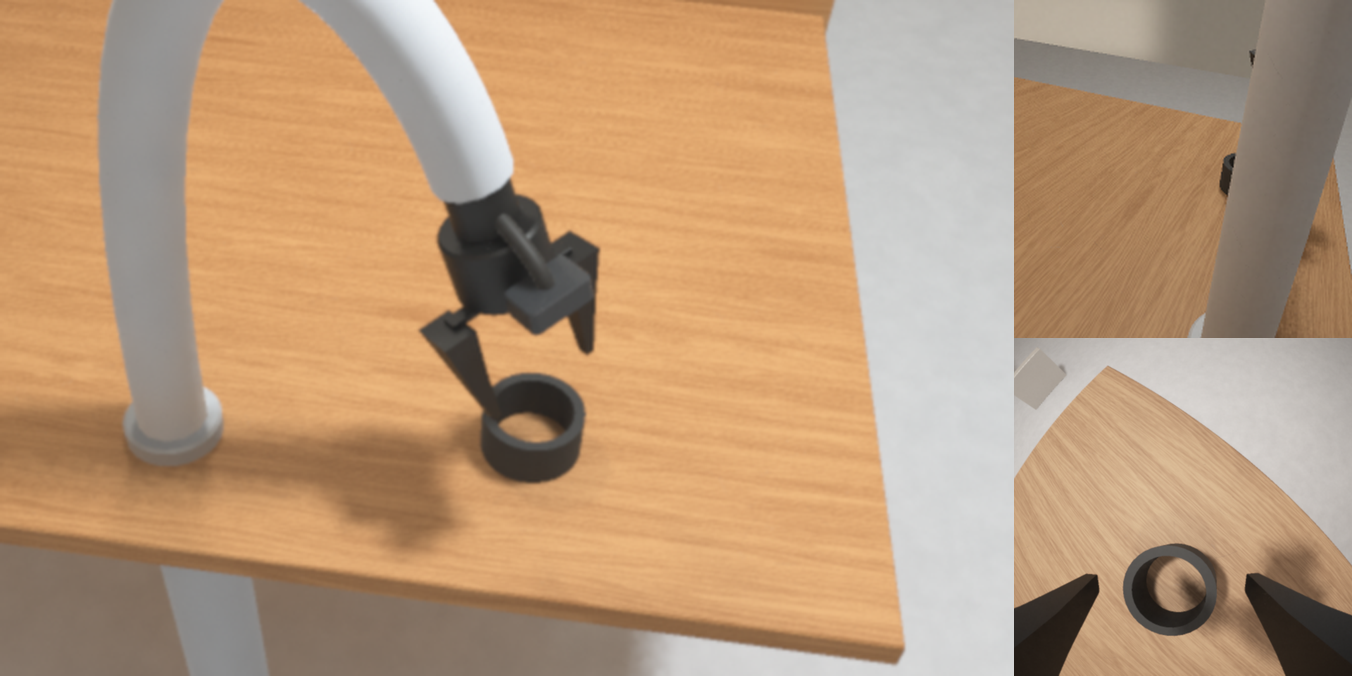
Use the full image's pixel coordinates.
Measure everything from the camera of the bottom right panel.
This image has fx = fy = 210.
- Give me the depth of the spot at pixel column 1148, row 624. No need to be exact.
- 20 centimeters.
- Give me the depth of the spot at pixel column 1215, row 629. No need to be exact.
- 23 centimeters.
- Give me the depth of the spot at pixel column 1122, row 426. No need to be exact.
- 28 centimeters.
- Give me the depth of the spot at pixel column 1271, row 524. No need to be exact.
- 24 centimeters.
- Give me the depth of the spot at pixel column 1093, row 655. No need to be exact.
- 25 centimeters.
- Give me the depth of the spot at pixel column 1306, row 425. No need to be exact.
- 103 centimeters.
